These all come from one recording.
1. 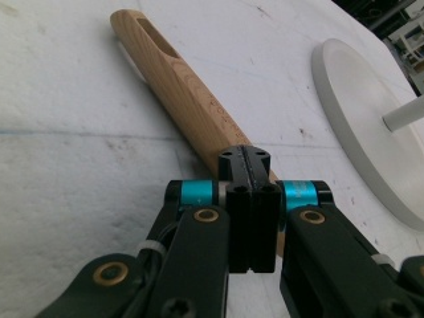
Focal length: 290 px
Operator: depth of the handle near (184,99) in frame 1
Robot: 3.9 in
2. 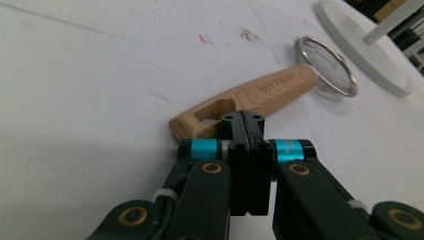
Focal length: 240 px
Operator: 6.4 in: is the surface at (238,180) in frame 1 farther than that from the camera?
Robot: Nope
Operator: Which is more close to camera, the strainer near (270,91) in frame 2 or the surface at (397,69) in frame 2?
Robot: The strainer near (270,91) in frame 2
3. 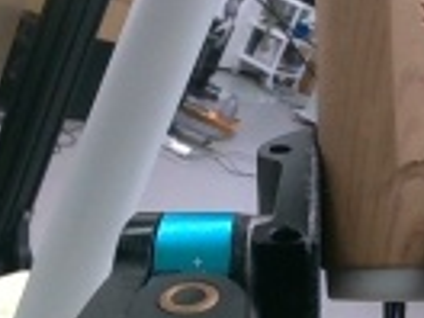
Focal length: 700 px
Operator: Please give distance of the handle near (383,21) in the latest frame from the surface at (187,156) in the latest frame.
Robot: 135.2 in
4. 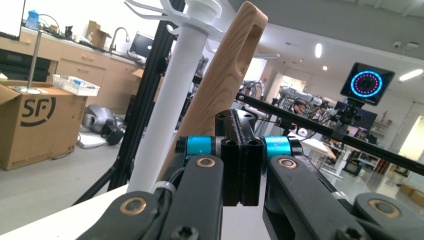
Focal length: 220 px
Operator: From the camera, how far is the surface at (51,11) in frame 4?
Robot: 94.4 in
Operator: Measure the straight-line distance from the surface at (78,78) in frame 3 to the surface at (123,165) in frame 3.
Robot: 49.2 in
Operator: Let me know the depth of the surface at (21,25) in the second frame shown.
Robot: 3.8 in
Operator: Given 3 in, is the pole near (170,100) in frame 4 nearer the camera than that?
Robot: Nope
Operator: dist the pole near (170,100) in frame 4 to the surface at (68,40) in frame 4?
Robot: 114.4 in
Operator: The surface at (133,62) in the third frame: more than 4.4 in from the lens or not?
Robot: Yep
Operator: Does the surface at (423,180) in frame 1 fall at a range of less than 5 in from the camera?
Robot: Nope
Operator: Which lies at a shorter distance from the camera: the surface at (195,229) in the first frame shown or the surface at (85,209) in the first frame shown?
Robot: The surface at (195,229) in the first frame shown
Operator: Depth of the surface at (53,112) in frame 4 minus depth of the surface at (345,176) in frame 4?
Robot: -126.2 in
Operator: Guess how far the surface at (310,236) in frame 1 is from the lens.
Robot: 2.5 in
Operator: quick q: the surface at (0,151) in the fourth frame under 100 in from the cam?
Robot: Yep
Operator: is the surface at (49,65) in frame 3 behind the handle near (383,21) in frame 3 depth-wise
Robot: Yep
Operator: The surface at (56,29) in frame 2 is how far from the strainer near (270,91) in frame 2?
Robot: 4.1 in
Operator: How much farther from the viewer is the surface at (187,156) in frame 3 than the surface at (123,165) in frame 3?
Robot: 132.4 in
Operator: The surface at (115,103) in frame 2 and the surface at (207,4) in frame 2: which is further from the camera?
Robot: The surface at (207,4) in frame 2
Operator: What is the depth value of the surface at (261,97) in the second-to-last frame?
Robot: 219.1 in
